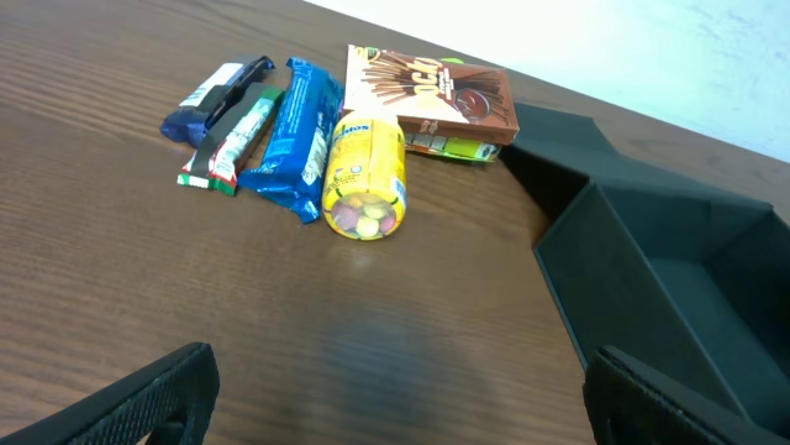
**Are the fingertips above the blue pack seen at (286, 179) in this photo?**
no

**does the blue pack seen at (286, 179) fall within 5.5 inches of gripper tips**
no

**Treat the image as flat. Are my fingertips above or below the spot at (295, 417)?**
above

